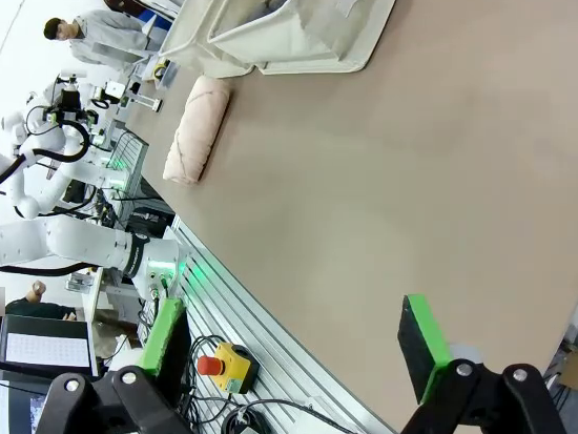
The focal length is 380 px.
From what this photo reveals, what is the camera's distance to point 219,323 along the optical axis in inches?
32.89

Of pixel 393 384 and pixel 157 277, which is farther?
pixel 157 277

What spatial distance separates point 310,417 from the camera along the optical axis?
55.1cm

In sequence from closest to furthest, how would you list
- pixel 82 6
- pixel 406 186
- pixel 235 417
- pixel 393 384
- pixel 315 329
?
pixel 393 384, pixel 406 186, pixel 315 329, pixel 235 417, pixel 82 6

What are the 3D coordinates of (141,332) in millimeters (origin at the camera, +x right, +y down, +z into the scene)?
(-496, 388, 1178)

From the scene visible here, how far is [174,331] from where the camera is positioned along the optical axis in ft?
0.388

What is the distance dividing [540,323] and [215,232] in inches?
20.12

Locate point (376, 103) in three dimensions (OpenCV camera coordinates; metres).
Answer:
(0.099, -0.128, 0.410)

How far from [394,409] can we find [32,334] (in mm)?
1301

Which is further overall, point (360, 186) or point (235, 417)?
point (235, 417)

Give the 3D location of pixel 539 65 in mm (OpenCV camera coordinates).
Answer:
(217, -131, 262)

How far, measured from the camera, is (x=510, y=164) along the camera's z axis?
274mm

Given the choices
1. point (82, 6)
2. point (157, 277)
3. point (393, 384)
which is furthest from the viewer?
point (82, 6)

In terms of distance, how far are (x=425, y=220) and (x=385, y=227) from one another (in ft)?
0.147

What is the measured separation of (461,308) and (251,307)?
0.534m

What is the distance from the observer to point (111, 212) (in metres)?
2.067

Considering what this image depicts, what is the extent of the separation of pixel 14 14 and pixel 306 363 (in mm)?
5640

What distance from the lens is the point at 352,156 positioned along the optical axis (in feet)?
1.385

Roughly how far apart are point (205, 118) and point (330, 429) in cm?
57.9

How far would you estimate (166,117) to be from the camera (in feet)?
3.570

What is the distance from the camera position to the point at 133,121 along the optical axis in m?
2.488

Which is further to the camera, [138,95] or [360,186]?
[138,95]

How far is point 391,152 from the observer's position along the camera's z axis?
14.91 inches
